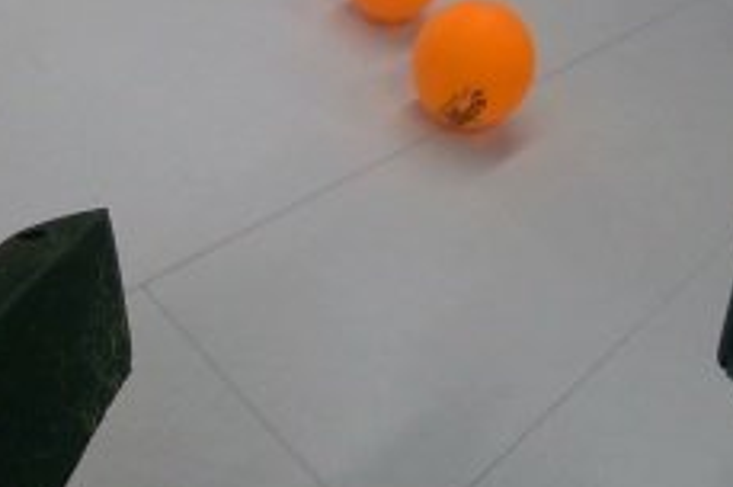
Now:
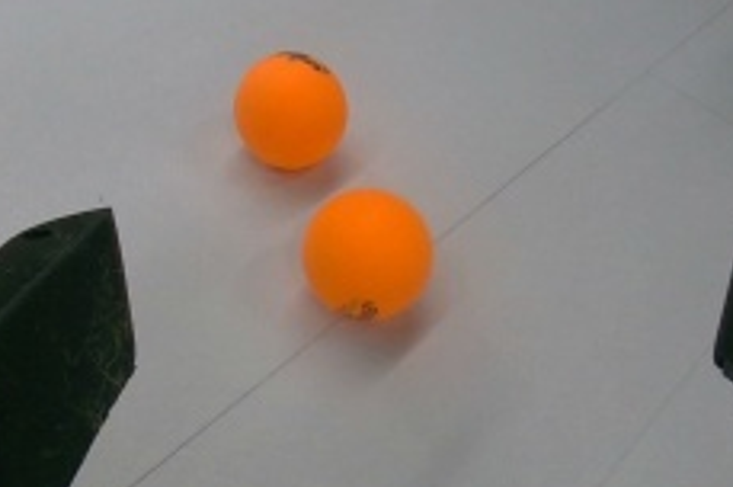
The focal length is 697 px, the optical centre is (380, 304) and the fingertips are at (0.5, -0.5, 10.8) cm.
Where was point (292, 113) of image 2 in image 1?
out of view
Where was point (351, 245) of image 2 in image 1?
[463, 41]
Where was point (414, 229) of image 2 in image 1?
[523, 33]
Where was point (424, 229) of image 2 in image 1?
[529, 38]
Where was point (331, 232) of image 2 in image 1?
[442, 33]
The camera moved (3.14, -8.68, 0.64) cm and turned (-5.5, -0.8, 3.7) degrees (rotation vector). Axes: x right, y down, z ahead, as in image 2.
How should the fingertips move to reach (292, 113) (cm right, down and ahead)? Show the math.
Match in image 1: out of view, so can't triangulate
Estimated depth ≈ 23.2 cm
Right of the camera = (x - centre x) × depth / focal length = (292 - 380) × 23.2 / 697 = -2.9 cm
Down from the camera = (y - centre y) × depth / focal length = (113 - 304) × 23.2 / 697 = -6.4 cm
Offset = (right, down, depth) - fingertips = (-2.9, -6.4, 23.2) - (0.5, -0.5, 10.8) = (-3.4, -5.9, 12.4) cm
Between the fingers? no
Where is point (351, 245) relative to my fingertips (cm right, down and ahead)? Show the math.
Match in image 1: (463, 41)
Lens distortion: small
Corrected for the turn = (463, 41) rotated by (5.5, 0.8, -3.7) degrees = (457, -44)
Shift in y = -44 - 245 = -289 px
Pixels from centre = -44 - 304 = -348 px
Depth = (focal length × move down - pixels from centre × move ahead) / shift = (697 × (-8.68) - (-348) × 0.64) / (-289) = (-6049.96 - (-222.72)) / (-289) = -5827.24 / (-289) = 20.2 cm
Right of the camera = (x - centre x) × depth / focal length = (351 - 380) × 20.2 / 697 = -0.8 cm
Down from the camera = (y - centre y) × depth / focal length = (245 - 304) × 20.2 / 697 = -1.7 cm
Offset = (right, down, depth) - fingertips = (-0.8, -1.7, 20.2) - (0.5, -0.5, 10.8) = (-1.3, -1.2, 9.4) cm
Between the fingers? no
